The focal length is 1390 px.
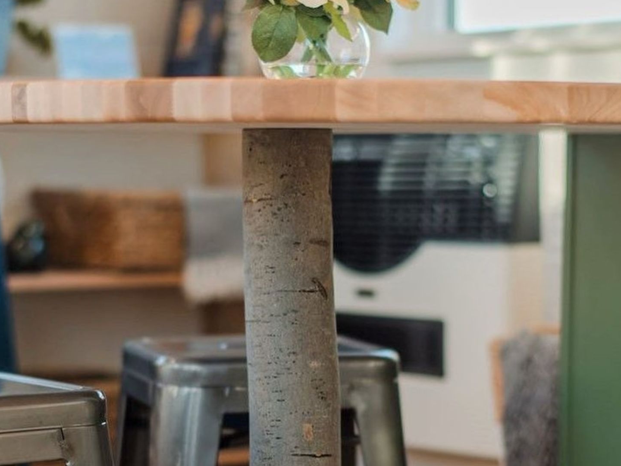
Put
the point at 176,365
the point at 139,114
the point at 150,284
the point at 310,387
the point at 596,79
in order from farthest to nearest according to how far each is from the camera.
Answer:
the point at 150,284 → the point at 596,79 → the point at 176,365 → the point at 310,387 → the point at 139,114

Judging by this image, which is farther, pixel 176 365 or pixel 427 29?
pixel 427 29

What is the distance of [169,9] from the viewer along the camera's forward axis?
373 cm

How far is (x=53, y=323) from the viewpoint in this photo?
3.57 m

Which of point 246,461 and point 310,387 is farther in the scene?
point 246,461

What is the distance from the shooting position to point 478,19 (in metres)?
3.00

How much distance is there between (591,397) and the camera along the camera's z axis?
1895 millimetres

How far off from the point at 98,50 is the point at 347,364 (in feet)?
5.98

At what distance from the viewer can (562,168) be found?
9.14ft

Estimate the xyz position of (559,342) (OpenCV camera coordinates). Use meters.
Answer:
(0.38, 0.17, 2.11)

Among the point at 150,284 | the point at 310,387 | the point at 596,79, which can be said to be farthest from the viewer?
the point at 150,284

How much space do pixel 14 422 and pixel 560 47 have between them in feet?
5.75

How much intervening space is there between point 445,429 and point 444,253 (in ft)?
1.18

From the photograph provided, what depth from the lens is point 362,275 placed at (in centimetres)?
297

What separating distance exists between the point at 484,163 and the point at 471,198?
8cm

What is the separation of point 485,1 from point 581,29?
28 cm

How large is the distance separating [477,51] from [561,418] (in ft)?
3.97

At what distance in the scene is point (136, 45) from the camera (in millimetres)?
3675

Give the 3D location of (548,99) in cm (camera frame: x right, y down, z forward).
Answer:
(20, -11, 118)

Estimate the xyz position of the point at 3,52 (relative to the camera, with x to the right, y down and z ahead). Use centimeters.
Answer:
(-73, -43, 326)

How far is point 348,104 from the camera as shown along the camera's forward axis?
114cm

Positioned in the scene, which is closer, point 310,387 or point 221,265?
point 310,387

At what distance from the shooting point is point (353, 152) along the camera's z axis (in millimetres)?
3011
